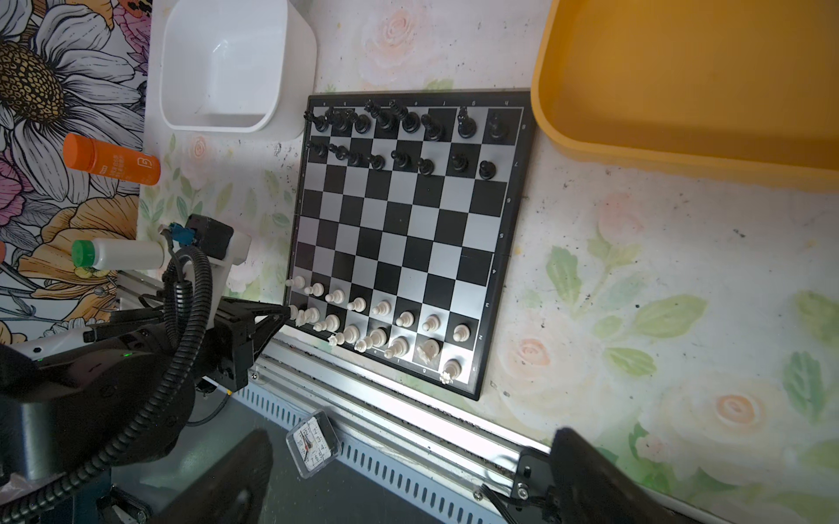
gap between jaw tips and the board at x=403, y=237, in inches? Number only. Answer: 9.9
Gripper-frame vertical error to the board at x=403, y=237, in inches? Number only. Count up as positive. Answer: -0.9
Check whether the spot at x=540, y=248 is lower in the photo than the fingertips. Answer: no
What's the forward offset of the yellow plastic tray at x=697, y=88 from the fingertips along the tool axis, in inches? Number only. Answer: 8.1
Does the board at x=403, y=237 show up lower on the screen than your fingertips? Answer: no
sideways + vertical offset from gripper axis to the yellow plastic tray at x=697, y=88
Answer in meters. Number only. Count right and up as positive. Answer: (0.229, 0.108)
